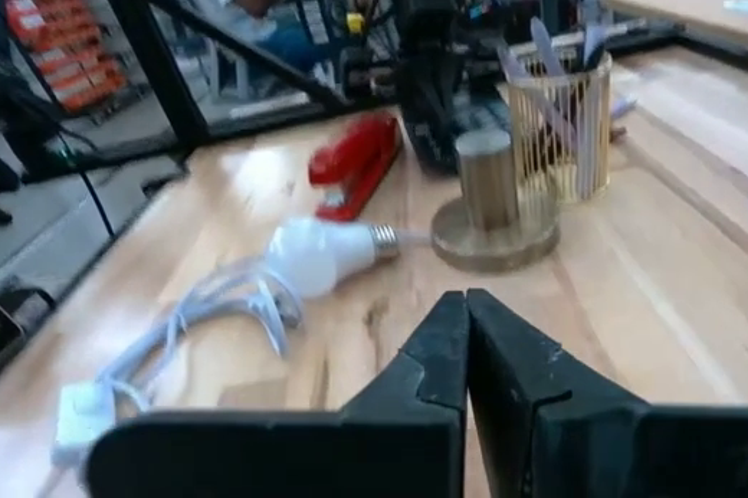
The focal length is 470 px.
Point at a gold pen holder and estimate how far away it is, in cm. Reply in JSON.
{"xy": [560, 104], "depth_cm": 33.9}
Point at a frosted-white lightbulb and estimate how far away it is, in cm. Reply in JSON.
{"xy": [320, 251], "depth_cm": 32.5}
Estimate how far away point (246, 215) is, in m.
0.48
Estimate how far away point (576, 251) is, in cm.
32.8
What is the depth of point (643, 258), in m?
0.31
